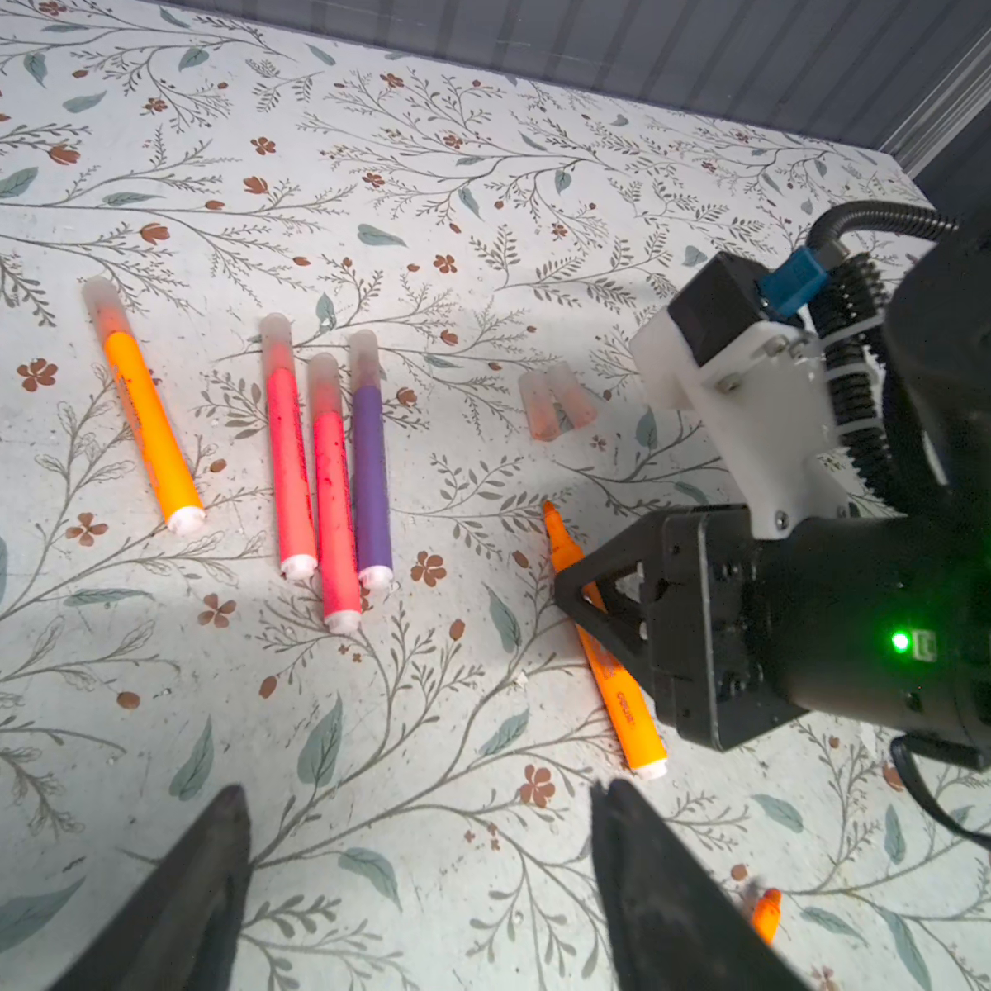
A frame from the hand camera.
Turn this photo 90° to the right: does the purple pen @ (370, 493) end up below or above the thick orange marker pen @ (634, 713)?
Above.
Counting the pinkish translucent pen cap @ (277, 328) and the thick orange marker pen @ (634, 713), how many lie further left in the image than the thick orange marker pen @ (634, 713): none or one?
One.
